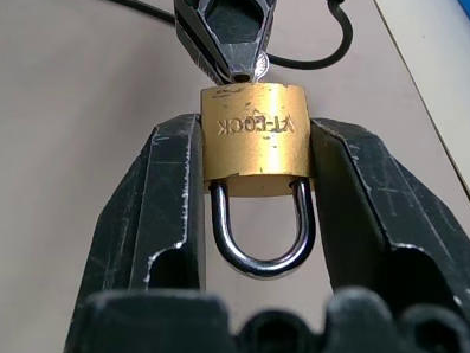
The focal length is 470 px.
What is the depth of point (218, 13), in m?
0.124
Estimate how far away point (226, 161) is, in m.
0.097
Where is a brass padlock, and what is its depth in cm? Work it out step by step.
Location: (256, 122)
Endpoints: (253, 82), (263, 278)
Size in the image = sqrt((263 - 253)^2 + (278 - 82)^2) = 196 px
Physical size ≈ 4.1 cm
Depth = focal length * physical size / size in the image = 470 * 4.1 / 196 = 9.8 cm
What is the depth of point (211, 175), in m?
0.097
